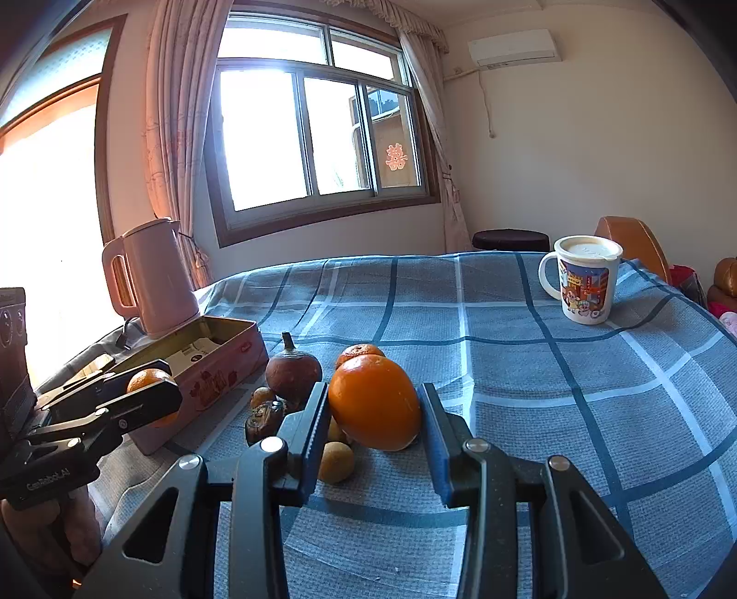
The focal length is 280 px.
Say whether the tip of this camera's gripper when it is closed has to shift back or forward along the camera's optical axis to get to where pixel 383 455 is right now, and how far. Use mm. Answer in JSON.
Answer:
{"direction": "forward", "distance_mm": 49}

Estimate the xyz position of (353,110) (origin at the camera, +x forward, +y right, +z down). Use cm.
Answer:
(158.5, -13.0, -143.7)

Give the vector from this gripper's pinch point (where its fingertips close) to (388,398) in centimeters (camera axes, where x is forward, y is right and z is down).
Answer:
(-3.0, 0.5, -0.7)

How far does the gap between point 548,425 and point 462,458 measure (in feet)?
0.50

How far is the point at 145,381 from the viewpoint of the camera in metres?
0.12

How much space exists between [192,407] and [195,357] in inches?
5.77

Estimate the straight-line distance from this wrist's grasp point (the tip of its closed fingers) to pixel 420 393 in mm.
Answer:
27

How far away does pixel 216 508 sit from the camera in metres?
0.06

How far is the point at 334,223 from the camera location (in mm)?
1569

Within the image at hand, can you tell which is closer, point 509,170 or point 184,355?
point 184,355

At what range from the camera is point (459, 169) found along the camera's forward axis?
7.392 ft

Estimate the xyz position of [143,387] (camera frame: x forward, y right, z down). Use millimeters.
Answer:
(107, -118, 36)

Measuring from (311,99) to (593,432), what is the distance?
1.94m

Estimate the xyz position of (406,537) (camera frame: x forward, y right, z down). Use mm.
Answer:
(119, 19, 120)

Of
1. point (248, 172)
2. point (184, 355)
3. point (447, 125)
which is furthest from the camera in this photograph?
point (447, 125)

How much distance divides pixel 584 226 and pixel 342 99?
2.04 metres

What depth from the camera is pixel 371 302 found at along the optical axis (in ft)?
1.40

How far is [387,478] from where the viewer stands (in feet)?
0.53

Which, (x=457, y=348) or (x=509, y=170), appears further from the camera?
(x=509, y=170)

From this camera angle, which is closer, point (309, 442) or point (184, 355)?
point (309, 442)

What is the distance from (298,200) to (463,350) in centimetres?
142.9

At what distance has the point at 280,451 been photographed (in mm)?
73

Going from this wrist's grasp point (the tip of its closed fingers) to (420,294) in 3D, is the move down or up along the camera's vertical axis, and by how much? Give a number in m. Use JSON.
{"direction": "up", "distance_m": 0.071}

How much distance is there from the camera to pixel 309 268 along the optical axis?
0.51 metres

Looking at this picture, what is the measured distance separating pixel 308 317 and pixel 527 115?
2.45 m

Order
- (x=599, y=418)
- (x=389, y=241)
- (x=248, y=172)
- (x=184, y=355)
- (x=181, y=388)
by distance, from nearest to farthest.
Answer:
(x=599, y=418), (x=181, y=388), (x=184, y=355), (x=248, y=172), (x=389, y=241)

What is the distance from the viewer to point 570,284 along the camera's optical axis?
0.28 meters
